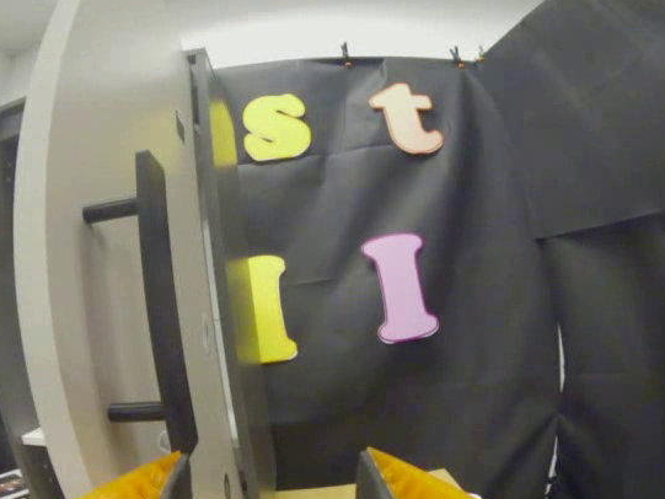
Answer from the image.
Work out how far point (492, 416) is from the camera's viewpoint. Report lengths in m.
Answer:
Somewhere near 0.98 metres.
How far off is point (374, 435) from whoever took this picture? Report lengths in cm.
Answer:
I'd say 96 centimetres.
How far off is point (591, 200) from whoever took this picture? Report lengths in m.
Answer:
About 0.83 metres from the camera.
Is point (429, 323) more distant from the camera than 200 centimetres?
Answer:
No
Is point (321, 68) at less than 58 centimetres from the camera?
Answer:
No
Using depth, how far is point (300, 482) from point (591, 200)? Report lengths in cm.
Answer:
approx 116 centimetres
